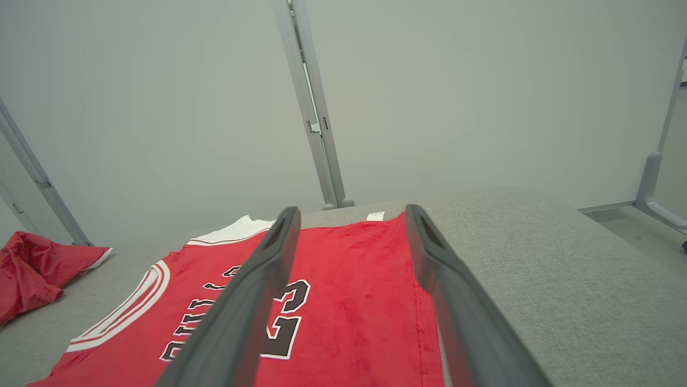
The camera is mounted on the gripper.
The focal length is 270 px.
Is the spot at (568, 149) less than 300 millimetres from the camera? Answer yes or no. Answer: no
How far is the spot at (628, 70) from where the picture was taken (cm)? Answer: 61.8 centimetres
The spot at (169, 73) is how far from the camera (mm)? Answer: 689 millimetres
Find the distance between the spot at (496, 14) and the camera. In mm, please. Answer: 599 millimetres
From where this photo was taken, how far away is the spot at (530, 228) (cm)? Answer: 34.8 centimetres
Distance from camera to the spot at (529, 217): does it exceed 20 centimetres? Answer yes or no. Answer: yes
